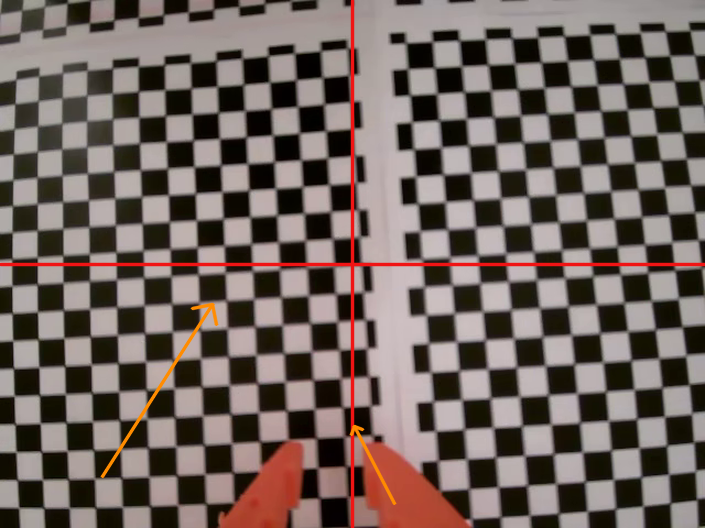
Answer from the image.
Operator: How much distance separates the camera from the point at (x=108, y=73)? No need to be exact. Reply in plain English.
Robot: The point at (x=108, y=73) sits about 90 mm away.
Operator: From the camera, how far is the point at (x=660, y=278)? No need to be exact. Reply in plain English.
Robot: 89 mm, roughly.
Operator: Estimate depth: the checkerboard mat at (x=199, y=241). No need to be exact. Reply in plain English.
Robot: I'd estimate 88 mm.
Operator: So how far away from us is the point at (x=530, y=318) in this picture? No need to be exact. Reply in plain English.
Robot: Around 88 mm.
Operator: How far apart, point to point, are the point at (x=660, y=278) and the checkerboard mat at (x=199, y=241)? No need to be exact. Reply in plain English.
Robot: The distance is about 107 mm.
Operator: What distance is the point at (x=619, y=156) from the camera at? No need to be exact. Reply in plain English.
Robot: The depth is 89 mm.
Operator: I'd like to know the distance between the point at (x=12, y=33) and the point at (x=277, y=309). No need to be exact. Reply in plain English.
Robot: About 95 mm.
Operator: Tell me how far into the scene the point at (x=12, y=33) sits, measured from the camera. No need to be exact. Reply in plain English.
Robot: The camera is 90 mm from the point at (x=12, y=33).
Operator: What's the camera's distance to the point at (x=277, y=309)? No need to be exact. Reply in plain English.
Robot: Estimated at 88 mm.
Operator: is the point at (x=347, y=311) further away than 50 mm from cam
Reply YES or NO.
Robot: YES
